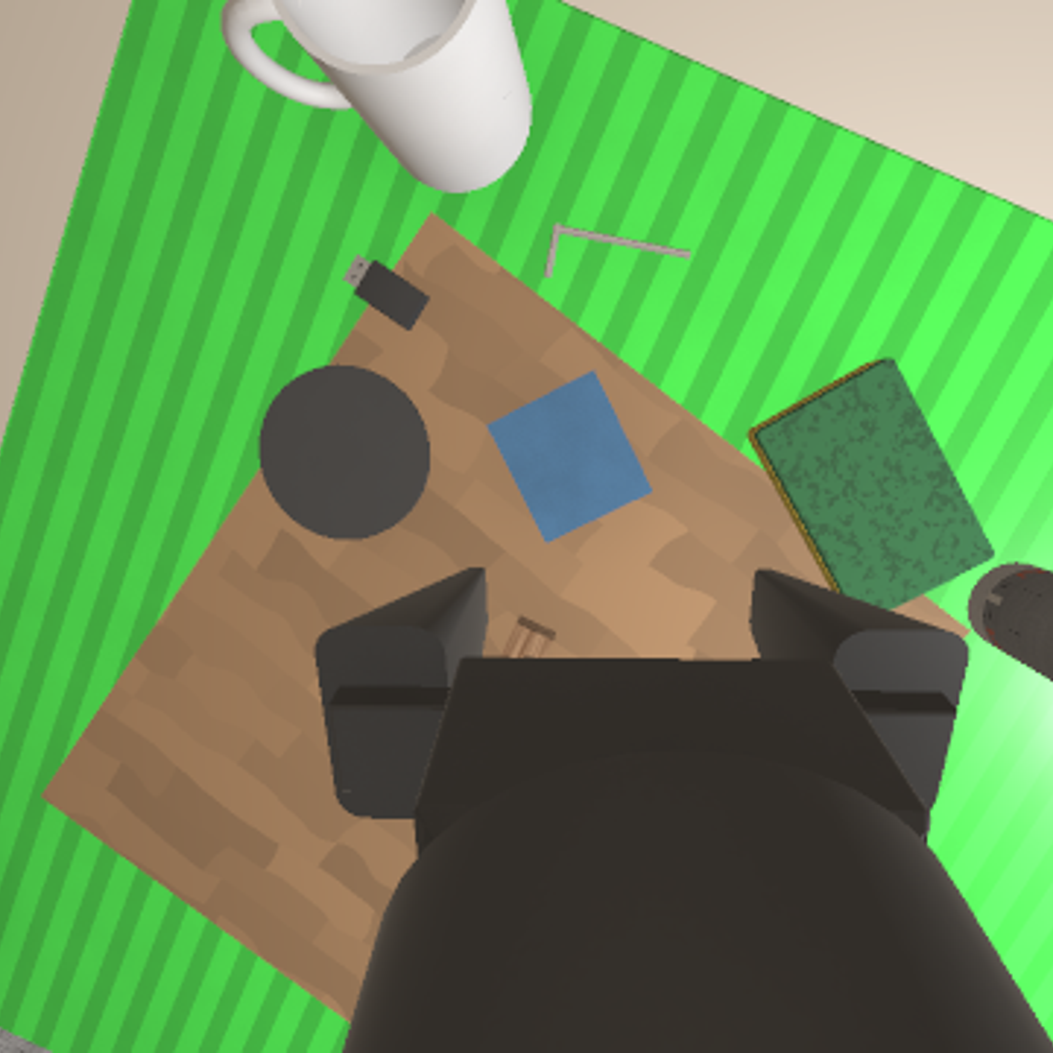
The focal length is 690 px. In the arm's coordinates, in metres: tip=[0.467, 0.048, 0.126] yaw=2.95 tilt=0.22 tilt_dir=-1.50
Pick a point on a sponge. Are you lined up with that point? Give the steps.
Sponge: pixel (870, 489)
Going straight down, the gripper lands at: (617, 501)
Error right in the image ~ 0.114 m
Error up in the image ~ 0.010 m
Image right, in the arm's axes = (cos(yaw), sin(yaw)) = (cos(2.95), sin(2.95)) = (-0.982, 0.190)
Image up, in the arm's axes = (-sin(yaw), cos(yaw)) = (-0.190, -0.982)
Move = error right * image right + error up * image up = 0.114 * (-0.982, 0.190) + 0.010 * (-0.190, -0.982) = (-0.114, 0.012) m
Target = tip + move = (0.467, 0.048) + (-0.114, 0.012) = (0.353, 0.060) m
Distance to move = sqrt((-0.114)**2 + 0.012**2) = 0.115 m
Lined up (within 0.02 m)? 0.115 >= 0.02, so no
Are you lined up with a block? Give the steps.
Block: pixel (568, 457)
Going straight down, the gripper lands at: (617, 501)
Error right in the image ~ -0.022 m
Error up in the image ~ 0.024 m
Image right, in the arm's axes = (cos(yaw), sin(yaw)) = (cos(2.95), sin(2.95)) = (-0.982, 0.190)
Image up, in the arm's axes = (-sin(yaw), cos(yaw)) = (-0.190, -0.982)
Move = error right * image right + error up * image up = -0.022 * (-0.982, 0.190) + 0.024 * (-0.190, -0.982) = (0.017, -0.028) m
Target = tip + move = (0.467, 0.048) + (0.017, -0.028) = (0.484, 0.020) m
Distance to move = sqrt(0.017**2 + (-0.028)**2) = 0.033 m
Lined up (within 0.02 m)? 0.033 >= 0.02, so no
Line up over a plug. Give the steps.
Plug: pixel (387, 291)
Going straight down, the gripper lands at: (617, 501)
Error right in the image ~ -0.113 m
Error up in the image ~ 0.103 m
Image right, in the arm's axes = (cos(yaw), sin(yaw)) = (cos(2.95), sin(2.95)) = (-0.982, 0.190)
Image up, in the arm's axes = (-sin(yaw), cos(yaw)) = (-0.190, -0.982)
Move = error right * image right + error up * image up = -0.113 * (-0.982, 0.190) + 0.103 * (-0.190, -0.982) = (0.091, -0.123) m
Target = tip + move = (0.467, 0.048) + (0.091, -0.123) = (0.558, -0.075) m
Distance to move = sqrt(0.091**2 + (-0.123)**2) = 0.153 m
Lined up before the move (within 0.02 m)? 0.153 >= 0.02, so no
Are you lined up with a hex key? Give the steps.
Hex key: pixel (604, 238)
Going straight down, the gripper lands at: (617, 501)
Error right in the image ~ -0.008 m
Error up in the image ~ 0.127 m
Image right, in the arm's axes = (cos(yaw), sin(yaw)) = (cos(2.95), sin(2.95)) = (-0.982, 0.190)
Image up, in the arm's axes = (-sin(yaw), cos(yaw)) = (-0.190, -0.982)
Move = error right * image right + error up * image up = -0.008 * (-0.982, 0.190) + 0.127 * (-0.190, -0.982) = (-0.016, -0.126) m
Target = tip + move = (0.467, 0.048) + (-0.016, -0.126) = (0.451, -0.078) m
Distance to move = sqrt((-0.016)**2 + (-0.126)**2) = 0.127 m
Lined up (within 0.02 m)? 0.127 >= 0.02, so no
